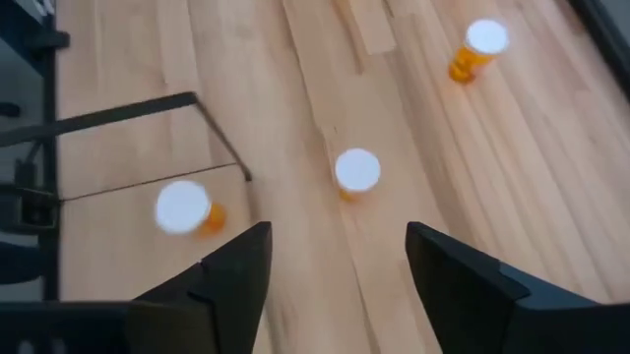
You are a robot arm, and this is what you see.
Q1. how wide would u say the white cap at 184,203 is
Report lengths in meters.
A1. 0.045 meters.

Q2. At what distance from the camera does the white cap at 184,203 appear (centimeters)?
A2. 26.9 centimeters.

